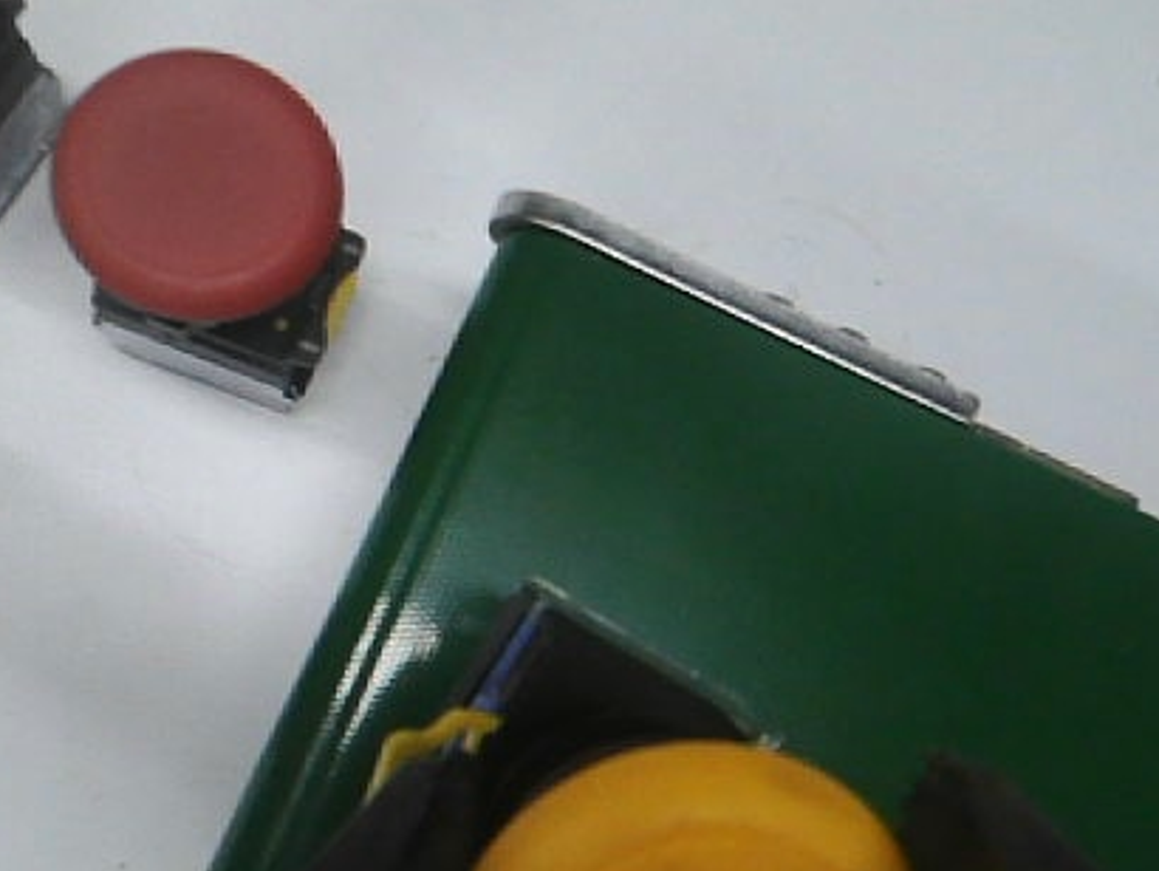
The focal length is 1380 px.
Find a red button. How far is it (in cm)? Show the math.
Location: (196, 171)
Opposite edges: (197, 52), (197, 320)
Apparent size = 320 - 52 = 268 px
Actual size ≈ 3.7 cm
Depth = focal length * actual size / apparent size = 1380 * 3.7 / 268 = 19.1 cm
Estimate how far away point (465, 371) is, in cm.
20.7
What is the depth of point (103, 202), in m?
0.189
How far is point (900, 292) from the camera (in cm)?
29.9
